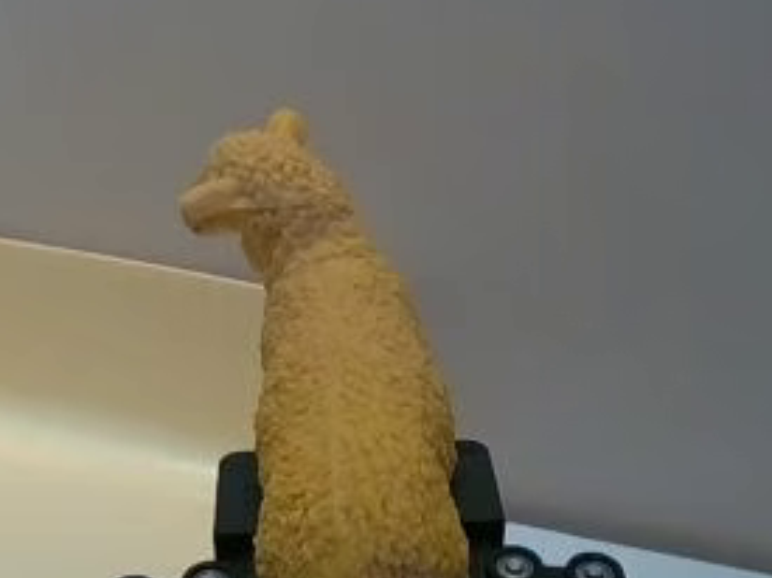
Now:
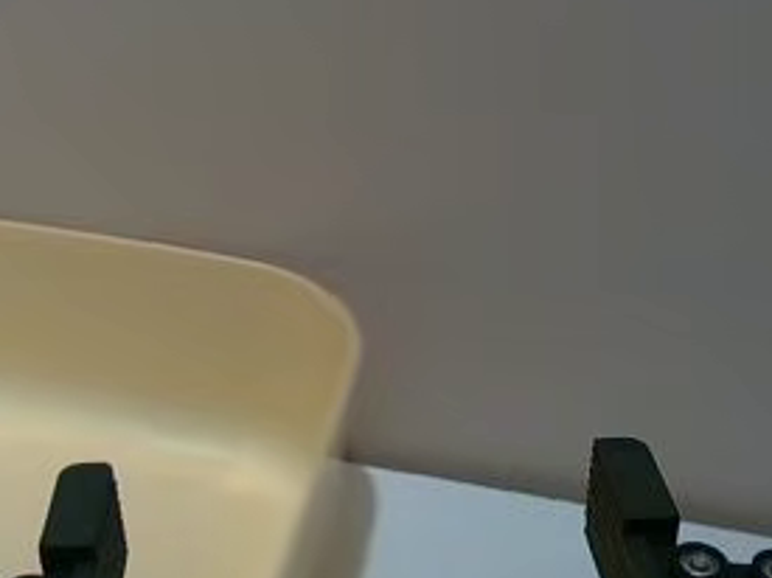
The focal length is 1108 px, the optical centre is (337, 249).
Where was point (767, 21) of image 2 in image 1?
out of view
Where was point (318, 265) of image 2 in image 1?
hidden
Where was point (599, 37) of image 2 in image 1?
[637, 82]
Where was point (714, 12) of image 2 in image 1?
[749, 61]
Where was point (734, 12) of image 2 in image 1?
[768, 61]
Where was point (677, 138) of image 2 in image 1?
[710, 182]
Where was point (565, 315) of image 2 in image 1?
[593, 353]
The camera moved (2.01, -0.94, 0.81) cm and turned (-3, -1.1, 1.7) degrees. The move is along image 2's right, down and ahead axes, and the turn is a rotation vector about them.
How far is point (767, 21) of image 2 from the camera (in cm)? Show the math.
In image 1: out of view, so can't triangulate
Depth ≈ 32.7 cm
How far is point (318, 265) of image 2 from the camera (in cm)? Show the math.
In image 1: hidden, so can't triangulate
Depth ≈ 40.0 cm
